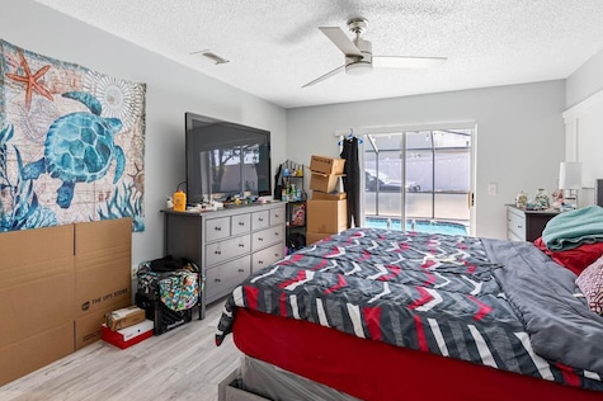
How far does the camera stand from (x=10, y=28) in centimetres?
199

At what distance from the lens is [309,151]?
516 cm

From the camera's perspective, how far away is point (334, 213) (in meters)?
4.57

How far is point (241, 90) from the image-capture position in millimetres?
4217

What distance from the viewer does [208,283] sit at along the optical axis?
3088mm

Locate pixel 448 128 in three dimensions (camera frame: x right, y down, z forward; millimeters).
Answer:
(2009, -990, 4331)

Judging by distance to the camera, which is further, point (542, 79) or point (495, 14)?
point (542, 79)

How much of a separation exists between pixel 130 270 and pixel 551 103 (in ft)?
16.2

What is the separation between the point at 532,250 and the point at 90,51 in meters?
3.62

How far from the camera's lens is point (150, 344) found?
253 centimetres

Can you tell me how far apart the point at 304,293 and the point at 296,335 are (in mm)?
192

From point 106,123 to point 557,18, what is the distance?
3.57 metres

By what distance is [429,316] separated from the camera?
1.31m

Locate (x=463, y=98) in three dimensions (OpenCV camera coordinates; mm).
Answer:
(2153, -1366, 4186)

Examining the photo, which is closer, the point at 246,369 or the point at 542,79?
the point at 246,369

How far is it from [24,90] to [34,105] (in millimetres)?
106

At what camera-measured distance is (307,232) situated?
4.78 m

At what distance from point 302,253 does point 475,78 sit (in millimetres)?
3043

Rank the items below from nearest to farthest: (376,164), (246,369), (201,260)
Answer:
(246,369), (201,260), (376,164)

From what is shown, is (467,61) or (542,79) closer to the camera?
(467,61)

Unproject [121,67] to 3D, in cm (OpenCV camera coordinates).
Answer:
(-156, -115, 268)

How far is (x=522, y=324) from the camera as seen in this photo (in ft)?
4.04

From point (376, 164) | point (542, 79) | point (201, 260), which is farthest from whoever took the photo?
point (376, 164)
